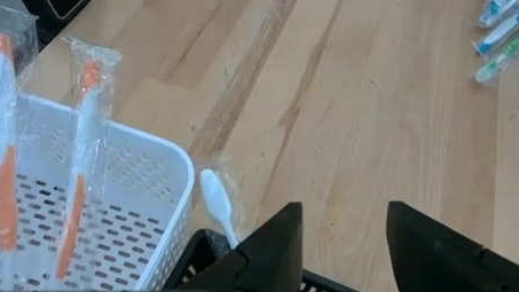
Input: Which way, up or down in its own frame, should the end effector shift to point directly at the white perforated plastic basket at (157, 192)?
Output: down
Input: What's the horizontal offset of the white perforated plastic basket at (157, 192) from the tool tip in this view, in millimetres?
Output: 114 millimetres to the left
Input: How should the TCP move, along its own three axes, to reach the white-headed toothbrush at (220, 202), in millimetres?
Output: 61 millimetres to the left, 46 millimetres down, 94 millimetres forward
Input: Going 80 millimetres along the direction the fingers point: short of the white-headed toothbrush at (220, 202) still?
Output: yes
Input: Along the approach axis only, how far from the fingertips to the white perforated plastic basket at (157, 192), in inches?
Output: ~5.2 inches
